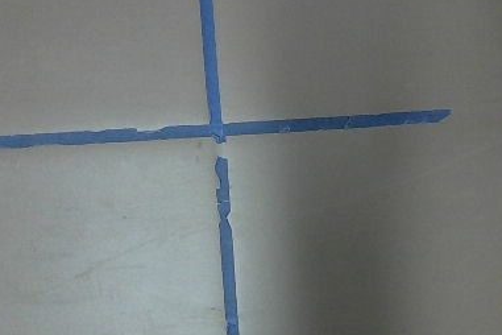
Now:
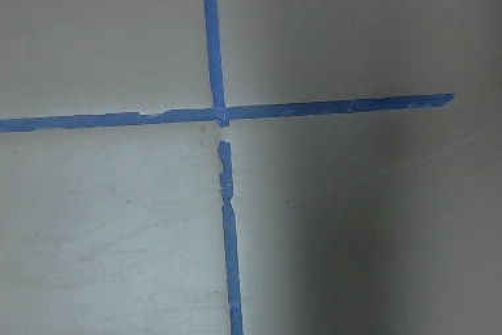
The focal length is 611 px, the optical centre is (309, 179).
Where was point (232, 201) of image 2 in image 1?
[229, 217]
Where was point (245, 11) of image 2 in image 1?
[242, 28]
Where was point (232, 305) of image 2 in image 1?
[229, 321]
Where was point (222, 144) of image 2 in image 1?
[219, 160]
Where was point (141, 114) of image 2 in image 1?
[138, 130]
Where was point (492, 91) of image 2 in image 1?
[488, 107]
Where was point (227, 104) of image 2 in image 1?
[224, 121]
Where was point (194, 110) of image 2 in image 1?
[191, 126]
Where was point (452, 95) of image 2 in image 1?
[449, 111]
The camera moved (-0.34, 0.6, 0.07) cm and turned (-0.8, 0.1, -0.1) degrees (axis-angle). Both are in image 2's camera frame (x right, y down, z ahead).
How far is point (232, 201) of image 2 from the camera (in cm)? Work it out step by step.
In image 1: (229, 217)
Lens distortion: small
With the camera's turn undone = (229, 217) rotated by (0.8, -0.1, 0.1) degrees = (228, 208)
Disparity in y = 208 - 201 = 7 px, too small to triangulate
Depth ≈ 49.0 cm
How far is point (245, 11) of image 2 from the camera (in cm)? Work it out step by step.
In image 1: (242, 28)
Lens distortion: small
With the camera's turn undone = (242, 28) rotated by (0.8, -0.1, 0.1) degrees = (241, 19)
Disparity in y = 19 - 11 = 8 px, too small to triangulate
Depth ≈ 47.2 cm
